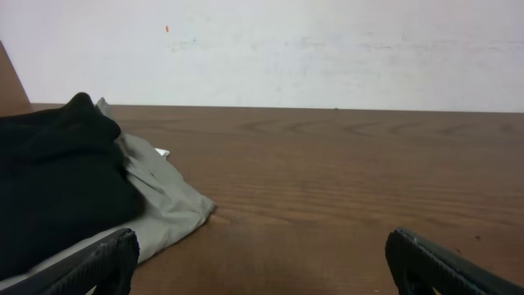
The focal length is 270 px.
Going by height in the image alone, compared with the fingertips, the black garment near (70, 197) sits higher.
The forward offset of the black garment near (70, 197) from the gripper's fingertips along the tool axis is 12.5 centimetres.
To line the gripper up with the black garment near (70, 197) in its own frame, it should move 17.6 centimetres to the left and 7.4 centimetres down.
